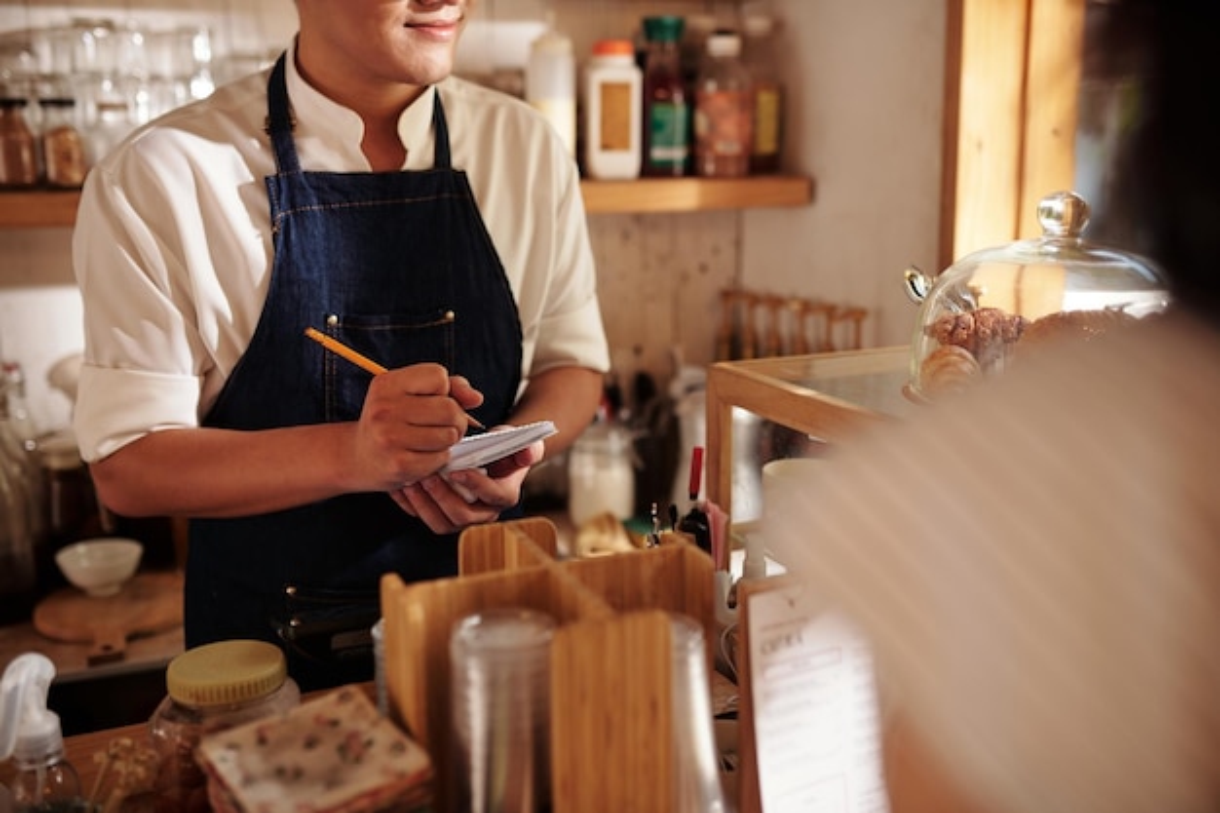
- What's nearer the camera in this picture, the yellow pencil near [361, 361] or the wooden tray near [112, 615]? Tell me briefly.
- The yellow pencil sits closer.
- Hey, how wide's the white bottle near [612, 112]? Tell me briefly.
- About 0.07 meters across.
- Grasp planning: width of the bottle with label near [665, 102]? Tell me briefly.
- About 0.06 meters.
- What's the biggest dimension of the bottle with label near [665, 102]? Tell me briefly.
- My estimate is 0.21 meters.
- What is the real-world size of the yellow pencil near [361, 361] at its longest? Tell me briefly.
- Roughly 0.18 meters at its longest.
